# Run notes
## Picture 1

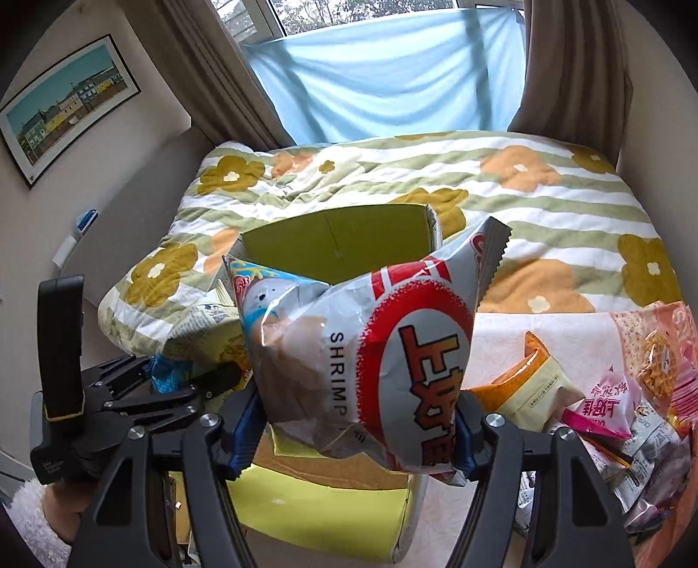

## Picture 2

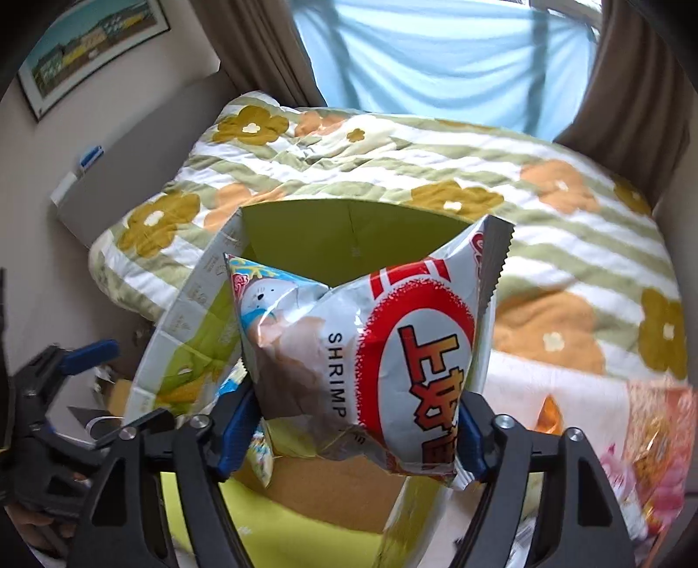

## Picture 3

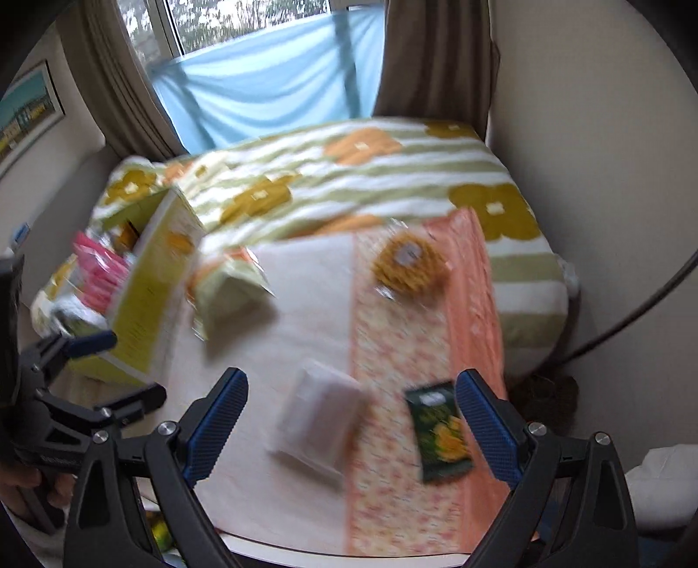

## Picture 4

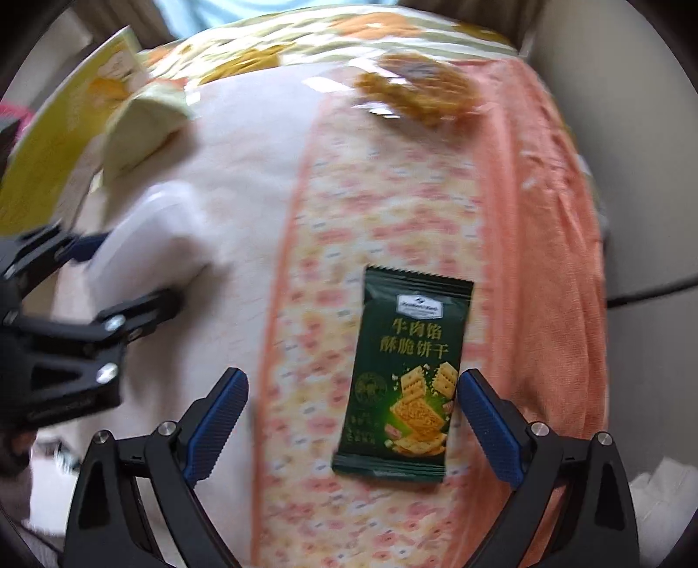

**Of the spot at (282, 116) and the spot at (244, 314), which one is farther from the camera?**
spot at (282, 116)

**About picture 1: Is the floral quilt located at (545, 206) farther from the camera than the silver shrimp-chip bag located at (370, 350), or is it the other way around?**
floral quilt

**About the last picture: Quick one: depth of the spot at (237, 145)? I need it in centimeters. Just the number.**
13.3

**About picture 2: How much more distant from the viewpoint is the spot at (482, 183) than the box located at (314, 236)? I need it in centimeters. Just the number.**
36.6

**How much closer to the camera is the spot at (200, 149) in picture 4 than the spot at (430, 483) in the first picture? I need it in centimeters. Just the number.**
7.4

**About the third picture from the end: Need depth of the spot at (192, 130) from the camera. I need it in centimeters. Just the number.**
85.1

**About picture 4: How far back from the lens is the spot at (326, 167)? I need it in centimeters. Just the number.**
12.3

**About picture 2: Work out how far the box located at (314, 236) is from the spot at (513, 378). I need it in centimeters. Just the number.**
25.4

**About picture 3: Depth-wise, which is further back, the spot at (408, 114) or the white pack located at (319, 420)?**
spot at (408, 114)

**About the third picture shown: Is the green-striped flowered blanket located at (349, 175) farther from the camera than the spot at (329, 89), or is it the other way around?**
spot at (329, 89)

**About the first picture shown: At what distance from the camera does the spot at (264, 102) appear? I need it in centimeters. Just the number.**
104.3

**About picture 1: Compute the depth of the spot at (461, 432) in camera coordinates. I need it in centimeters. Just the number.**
7.5

